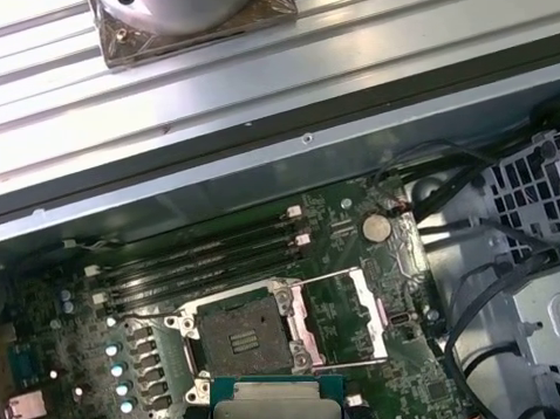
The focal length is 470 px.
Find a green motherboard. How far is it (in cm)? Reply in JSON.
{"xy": [313, 282], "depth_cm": 33.4}
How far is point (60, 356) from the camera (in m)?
0.334
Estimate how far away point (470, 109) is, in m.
0.204
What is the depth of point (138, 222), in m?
0.306
